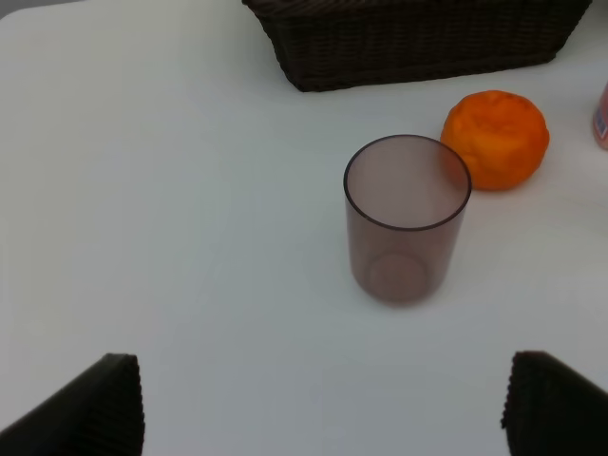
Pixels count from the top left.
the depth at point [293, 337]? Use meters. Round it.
About 0.39 m.
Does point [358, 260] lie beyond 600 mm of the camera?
Nope.
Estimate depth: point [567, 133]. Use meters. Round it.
About 0.47 m.
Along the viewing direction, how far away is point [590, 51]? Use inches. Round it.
About 21 in.
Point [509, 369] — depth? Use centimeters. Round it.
About 36 cm.
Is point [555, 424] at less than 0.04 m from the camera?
Nope.
